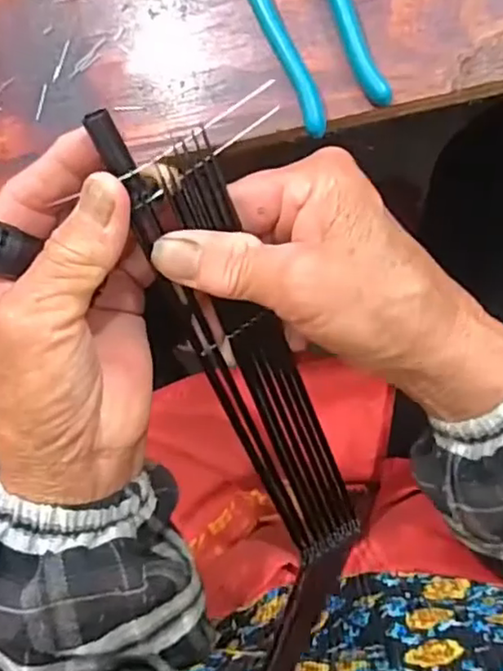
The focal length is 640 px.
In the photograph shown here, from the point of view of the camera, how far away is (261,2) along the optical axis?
282 millimetres

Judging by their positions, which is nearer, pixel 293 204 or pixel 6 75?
pixel 293 204

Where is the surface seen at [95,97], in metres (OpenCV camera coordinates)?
(-0.076, -0.117, 0.309)

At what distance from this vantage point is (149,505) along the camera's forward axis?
0.275m

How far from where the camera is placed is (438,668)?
0.741 ft

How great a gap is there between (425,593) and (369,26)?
0.823 ft

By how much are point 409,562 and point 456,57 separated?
0.249 meters

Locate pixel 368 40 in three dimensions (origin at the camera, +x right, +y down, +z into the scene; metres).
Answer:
(0.053, -0.133, 0.279)

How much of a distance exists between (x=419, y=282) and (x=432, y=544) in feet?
0.596

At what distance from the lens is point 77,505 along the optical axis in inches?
9.62

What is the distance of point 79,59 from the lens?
1.023 feet

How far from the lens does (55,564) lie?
0.232 metres

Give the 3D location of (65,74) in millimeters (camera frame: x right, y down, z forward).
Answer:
(-92, -130, 313)

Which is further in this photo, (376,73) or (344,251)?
(376,73)

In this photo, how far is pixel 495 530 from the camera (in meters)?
0.250

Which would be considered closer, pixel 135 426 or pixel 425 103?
pixel 135 426

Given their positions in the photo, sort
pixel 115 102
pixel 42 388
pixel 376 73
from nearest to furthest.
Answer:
pixel 42 388 → pixel 376 73 → pixel 115 102

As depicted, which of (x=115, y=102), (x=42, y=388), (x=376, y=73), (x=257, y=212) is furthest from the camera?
(x=115, y=102)

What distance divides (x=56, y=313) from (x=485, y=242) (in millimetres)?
444

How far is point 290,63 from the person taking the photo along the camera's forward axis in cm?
27.9

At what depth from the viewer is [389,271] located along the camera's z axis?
0.219 meters

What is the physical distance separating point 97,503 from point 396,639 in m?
0.129

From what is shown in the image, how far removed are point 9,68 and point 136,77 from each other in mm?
67
